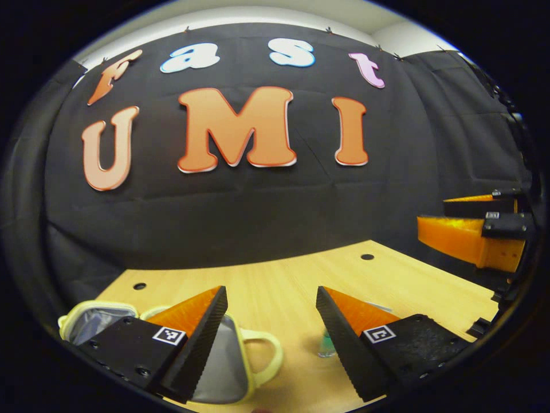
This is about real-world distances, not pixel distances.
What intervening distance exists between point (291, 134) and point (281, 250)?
45.6 cm

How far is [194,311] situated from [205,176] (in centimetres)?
47.8

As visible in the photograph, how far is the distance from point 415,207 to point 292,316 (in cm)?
85.6

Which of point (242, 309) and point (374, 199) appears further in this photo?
point (374, 199)

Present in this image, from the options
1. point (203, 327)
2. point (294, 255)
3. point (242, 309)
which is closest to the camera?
point (203, 327)

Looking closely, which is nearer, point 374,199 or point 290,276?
point 290,276

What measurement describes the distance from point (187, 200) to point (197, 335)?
0.513m

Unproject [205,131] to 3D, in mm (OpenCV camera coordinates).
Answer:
(-202, -253, 465)

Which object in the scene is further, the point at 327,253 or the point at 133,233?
the point at 327,253

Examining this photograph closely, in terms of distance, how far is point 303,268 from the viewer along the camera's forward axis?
57.7cm

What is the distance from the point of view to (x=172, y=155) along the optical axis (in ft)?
1.510

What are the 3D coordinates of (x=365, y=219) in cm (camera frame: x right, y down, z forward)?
(38.7, 6.1, 70.3)

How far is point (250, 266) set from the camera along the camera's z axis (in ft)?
2.015

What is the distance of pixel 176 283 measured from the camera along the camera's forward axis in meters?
0.490

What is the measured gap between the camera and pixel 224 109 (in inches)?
18.04

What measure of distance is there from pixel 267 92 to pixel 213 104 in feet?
0.571

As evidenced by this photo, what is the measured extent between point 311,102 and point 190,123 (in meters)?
0.402

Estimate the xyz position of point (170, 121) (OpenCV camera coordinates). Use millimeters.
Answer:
(-316, -296, 428)

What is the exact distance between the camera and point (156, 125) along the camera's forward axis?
418 mm

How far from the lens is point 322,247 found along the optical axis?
0.685 m

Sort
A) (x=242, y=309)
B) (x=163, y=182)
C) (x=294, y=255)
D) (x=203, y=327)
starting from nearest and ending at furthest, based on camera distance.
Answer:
(x=203, y=327)
(x=242, y=309)
(x=163, y=182)
(x=294, y=255)

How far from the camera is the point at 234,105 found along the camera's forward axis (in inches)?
18.26

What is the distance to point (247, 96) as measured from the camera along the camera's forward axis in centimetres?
46.3
